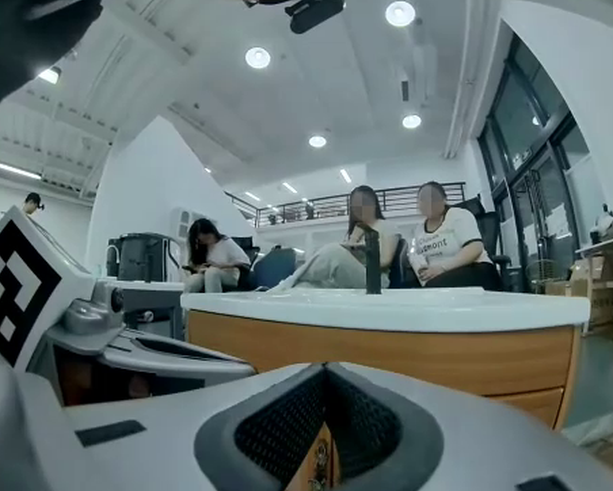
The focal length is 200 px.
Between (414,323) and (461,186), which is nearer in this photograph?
(414,323)

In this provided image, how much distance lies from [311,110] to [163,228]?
481.7 centimetres

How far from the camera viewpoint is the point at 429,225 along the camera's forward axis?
1.133m

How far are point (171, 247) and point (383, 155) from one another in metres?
6.400

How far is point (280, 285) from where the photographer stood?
117.8 centimetres

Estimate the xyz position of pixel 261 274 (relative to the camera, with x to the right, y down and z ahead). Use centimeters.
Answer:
(-39.0, 24.6, 172.3)

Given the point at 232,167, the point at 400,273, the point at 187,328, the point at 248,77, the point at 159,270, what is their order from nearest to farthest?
1. the point at 187,328
2. the point at 400,273
3. the point at 159,270
4. the point at 248,77
5. the point at 232,167

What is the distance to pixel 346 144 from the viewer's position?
21.112 ft

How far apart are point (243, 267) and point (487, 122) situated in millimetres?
6085

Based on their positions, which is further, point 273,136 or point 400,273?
point 273,136

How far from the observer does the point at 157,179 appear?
3.157 m

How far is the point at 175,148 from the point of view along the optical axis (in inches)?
140.67

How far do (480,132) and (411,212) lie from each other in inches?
118.01

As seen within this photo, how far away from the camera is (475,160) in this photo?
4124mm

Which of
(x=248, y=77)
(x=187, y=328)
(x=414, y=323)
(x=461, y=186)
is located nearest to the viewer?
(x=414, y=323)

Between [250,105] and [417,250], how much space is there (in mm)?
6044

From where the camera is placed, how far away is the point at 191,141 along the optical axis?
6367 mm

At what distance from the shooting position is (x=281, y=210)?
781.6 centimetres

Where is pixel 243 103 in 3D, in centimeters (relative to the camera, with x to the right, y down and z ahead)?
(-182.1, -394.8, 504.3)

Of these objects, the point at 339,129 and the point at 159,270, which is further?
the point at 339,129

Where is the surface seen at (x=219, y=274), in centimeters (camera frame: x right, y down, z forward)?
(-70.6, 22.8, 158.3)

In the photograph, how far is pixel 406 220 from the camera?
5.589 metres

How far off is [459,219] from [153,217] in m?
4.004
